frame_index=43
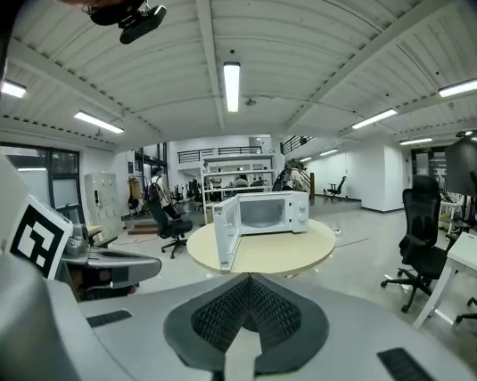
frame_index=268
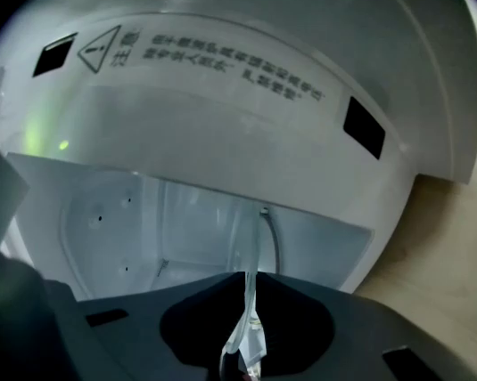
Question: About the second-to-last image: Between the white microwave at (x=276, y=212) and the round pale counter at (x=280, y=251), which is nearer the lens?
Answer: the round pale counter

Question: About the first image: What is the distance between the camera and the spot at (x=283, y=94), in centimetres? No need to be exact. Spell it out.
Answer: two hundred forty-one centimetres

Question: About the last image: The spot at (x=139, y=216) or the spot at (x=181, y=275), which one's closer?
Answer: the spot at (x=139, y=216)

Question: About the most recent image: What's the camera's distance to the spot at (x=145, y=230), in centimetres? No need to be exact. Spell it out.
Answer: twenty-three centimetres

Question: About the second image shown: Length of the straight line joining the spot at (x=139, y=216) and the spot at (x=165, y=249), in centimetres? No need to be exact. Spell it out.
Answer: twelve centimetres

